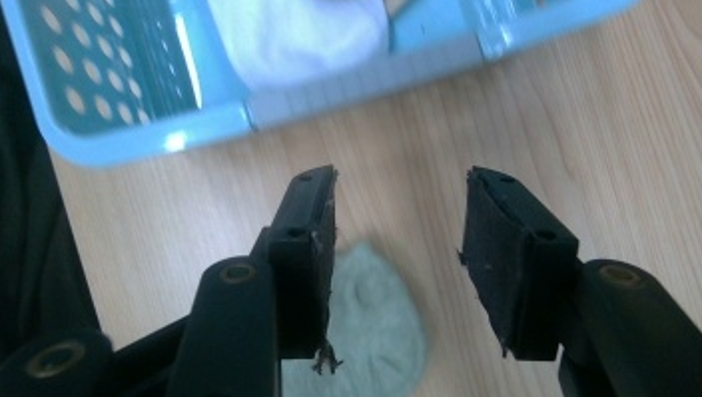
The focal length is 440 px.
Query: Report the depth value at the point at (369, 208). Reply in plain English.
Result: Roughly 0.225 meters.
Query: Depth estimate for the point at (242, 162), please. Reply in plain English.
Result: 0.223 meters.
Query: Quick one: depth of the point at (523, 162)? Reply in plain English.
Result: The point at (523, 162) sits about 0.225 meters away.
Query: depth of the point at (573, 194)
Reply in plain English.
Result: Maybe 0.226 meters.
